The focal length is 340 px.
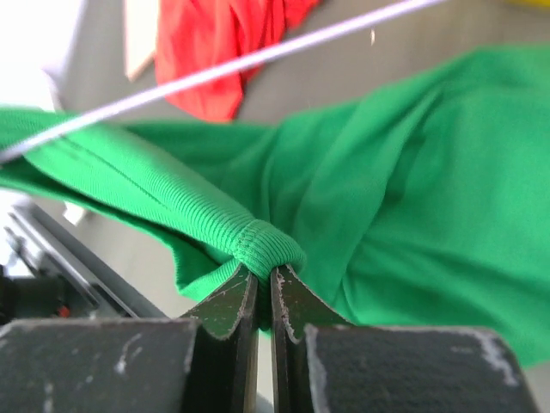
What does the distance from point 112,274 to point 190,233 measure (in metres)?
0.344

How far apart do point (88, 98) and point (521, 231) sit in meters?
0.594

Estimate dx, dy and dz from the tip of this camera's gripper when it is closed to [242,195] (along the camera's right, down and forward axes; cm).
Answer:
(-2.1, -3.0, 10.6)

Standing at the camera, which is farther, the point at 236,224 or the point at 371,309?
the point at 371,309

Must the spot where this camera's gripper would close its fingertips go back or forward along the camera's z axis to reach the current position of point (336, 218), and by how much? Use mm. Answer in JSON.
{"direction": "forward", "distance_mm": 65}

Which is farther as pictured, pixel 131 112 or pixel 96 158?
pixel 131 112

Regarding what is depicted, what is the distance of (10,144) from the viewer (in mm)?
193

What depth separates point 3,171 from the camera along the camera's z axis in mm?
196

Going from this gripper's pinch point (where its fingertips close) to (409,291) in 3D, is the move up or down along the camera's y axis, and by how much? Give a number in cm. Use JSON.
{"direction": "down", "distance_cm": 2.7}

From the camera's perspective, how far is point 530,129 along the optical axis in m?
0.167

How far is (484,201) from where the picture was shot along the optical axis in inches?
6.82

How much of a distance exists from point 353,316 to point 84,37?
0.640m

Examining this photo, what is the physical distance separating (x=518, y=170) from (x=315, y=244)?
11.7 cm

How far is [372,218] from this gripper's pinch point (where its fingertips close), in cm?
8.5

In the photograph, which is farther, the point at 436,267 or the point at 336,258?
the point at 336,258

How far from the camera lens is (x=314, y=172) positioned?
243 mm

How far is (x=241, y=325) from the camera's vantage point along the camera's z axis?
7.0cm

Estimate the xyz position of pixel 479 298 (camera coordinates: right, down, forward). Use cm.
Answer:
(10.5, 4.6, 17.1)

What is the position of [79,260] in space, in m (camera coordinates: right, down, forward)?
(-0.287, 0.075, 0.490)

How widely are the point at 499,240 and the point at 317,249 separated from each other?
0.330 ft

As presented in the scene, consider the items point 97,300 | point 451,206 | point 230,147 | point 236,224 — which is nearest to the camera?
point 236,224

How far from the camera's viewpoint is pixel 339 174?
219 millimetres

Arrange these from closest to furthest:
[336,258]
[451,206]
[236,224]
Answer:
[236,224] < [451,206] < [336,258]

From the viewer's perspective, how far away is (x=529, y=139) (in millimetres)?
166

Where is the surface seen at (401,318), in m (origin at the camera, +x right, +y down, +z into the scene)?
(0.073, 0.062, 0.191)

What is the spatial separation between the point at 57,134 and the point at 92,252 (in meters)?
0.324

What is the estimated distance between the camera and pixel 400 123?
0.684 feet
